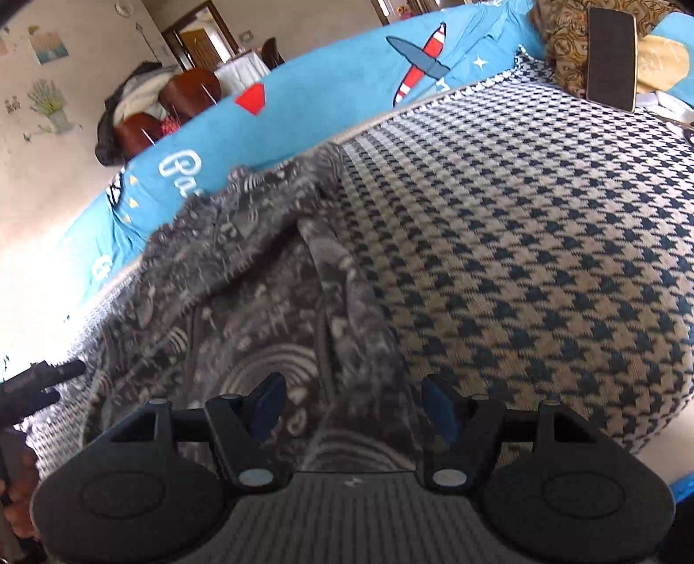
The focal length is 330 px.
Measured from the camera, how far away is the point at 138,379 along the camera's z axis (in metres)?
0.268

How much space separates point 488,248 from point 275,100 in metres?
0.465

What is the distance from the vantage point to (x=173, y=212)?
0.554 m

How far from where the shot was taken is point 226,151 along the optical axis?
0.528m

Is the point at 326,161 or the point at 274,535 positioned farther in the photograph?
the point at 326,161

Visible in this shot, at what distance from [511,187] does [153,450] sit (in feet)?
1.010

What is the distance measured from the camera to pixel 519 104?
14.72 inches

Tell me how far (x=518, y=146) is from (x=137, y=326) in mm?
504

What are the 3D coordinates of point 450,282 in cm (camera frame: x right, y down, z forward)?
(7.1, 0.0, 21.9)

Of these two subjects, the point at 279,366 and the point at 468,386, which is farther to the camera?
the point at 279,366

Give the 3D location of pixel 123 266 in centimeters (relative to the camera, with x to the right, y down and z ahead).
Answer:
(-47.0, -4.0, 57.8)

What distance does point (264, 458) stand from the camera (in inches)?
2.38

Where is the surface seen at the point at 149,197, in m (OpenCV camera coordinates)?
(-0.380, -0.169, 0.538)

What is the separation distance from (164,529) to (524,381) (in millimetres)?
174

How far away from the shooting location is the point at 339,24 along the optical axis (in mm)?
3057

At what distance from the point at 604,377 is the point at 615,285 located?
63mm

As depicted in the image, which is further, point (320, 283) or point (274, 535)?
point (320, 283)

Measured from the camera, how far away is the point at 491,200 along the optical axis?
26.3cm

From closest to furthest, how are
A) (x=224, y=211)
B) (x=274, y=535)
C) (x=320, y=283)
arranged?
(x=274, y=535) < (x=320, y=283) < (x=224, y=211)

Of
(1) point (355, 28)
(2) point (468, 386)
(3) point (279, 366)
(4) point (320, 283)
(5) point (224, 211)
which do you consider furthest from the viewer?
(1) point (355, 28)

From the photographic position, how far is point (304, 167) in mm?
366

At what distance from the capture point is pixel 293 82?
497 mm

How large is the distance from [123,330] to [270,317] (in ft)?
0.853
